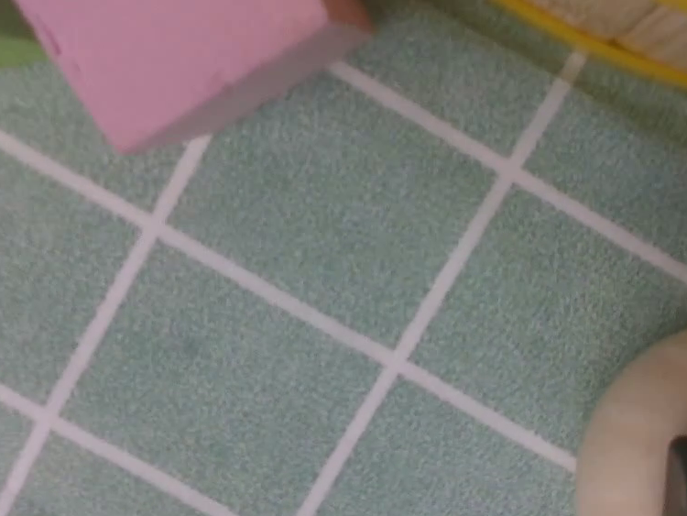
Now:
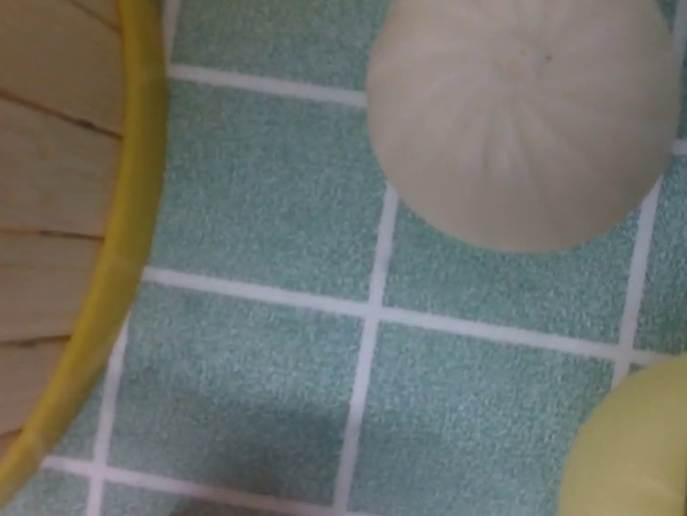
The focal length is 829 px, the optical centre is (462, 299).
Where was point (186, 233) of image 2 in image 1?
out of view
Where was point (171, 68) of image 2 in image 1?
out of view
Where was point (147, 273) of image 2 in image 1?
out of view
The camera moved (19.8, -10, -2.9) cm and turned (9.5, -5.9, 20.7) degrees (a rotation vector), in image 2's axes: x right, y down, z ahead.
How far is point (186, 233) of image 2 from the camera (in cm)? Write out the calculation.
Match in image 1: out of view, so can't triangulate
Depth ~ 16.9 cm
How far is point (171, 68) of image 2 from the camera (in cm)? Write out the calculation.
Match in image 1: out of view, so can't triangulate
Depth ~ 17.0 cm
